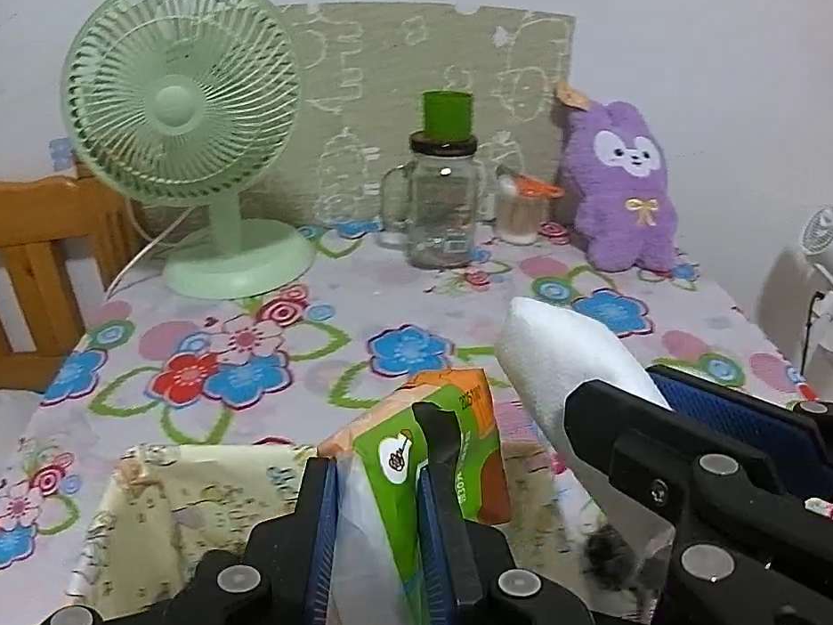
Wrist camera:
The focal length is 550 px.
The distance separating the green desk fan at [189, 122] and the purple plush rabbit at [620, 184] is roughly 18.4 inches.
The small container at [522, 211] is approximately 2.7 inches in width.
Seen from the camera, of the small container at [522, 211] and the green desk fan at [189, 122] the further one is the small container.
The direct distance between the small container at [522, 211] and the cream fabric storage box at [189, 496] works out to 20.3 inches.
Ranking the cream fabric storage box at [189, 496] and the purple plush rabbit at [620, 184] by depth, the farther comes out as the purple plush rabbit.
